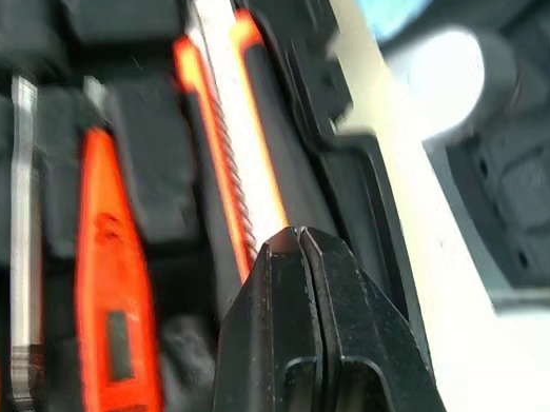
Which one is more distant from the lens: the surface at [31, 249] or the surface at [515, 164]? The surface at [515, 164].
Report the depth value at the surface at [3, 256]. 10.3 centimeters.
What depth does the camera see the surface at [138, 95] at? 12.1 centimeters.
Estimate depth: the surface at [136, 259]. 10.6 centimeters.
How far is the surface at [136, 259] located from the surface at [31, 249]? 2.7 centimeters.
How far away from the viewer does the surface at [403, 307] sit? 10.7 centimeters.
